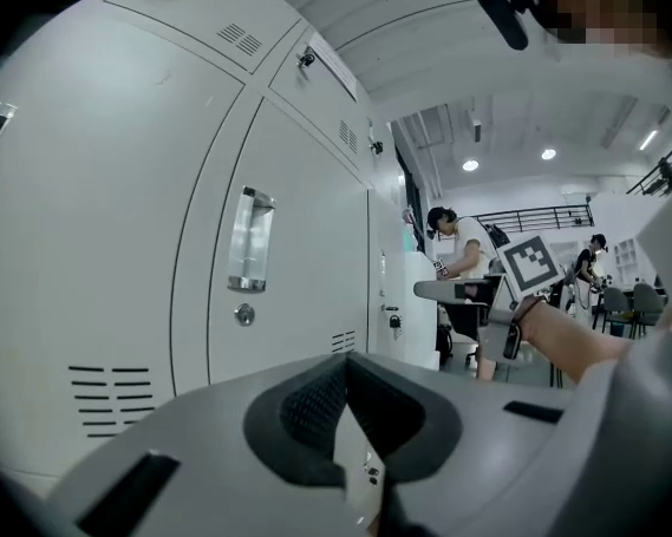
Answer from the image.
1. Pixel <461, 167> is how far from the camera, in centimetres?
Approx. 448.4 cm
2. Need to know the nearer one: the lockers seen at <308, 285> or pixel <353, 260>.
The lockers seen at <308, 285>
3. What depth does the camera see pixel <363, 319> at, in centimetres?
Approx. 34.2 cm
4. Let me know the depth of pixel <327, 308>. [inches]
Approx. 10.2 in
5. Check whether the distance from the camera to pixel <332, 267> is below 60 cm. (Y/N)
Y
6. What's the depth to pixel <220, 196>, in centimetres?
Approx. 14.7 cm
